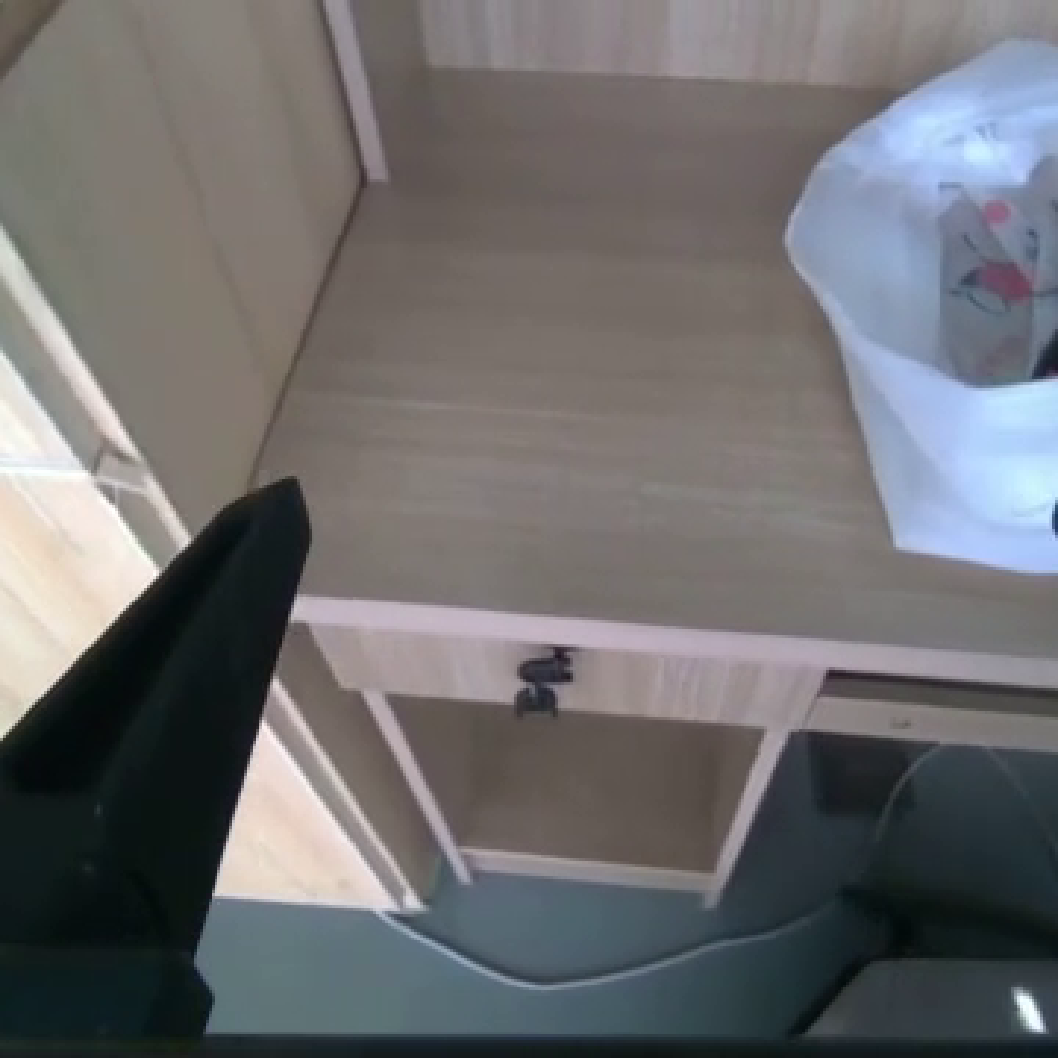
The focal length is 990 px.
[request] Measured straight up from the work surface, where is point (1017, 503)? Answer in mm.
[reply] approximately 56 millimetres
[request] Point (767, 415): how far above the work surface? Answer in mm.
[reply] approximately 0 millimetres
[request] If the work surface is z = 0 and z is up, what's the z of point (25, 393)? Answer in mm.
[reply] approximately 153 millimetres
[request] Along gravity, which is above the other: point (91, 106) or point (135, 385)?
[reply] point (91, 106)
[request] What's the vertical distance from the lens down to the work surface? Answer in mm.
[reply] approximately 410 millimetres
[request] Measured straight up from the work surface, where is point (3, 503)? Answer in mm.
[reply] approximately 81 millimetres
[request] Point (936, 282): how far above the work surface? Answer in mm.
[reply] approximately 18 millimetres
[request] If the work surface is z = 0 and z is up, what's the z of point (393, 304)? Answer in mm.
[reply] approximately 0 millimetres
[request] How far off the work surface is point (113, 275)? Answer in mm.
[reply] approximately 158 millimetres
